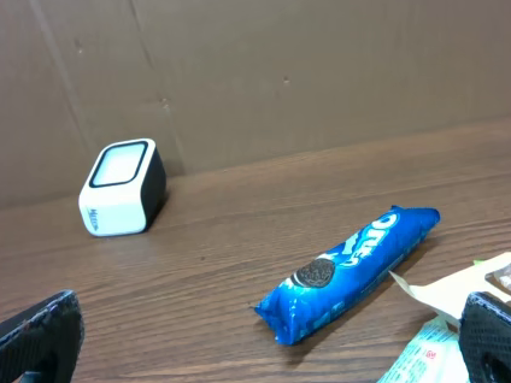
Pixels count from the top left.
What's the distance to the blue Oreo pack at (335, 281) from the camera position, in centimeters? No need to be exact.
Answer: 31
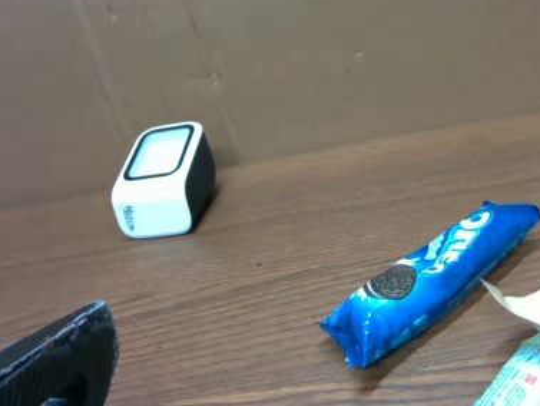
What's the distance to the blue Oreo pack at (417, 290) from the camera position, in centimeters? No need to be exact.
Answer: 31
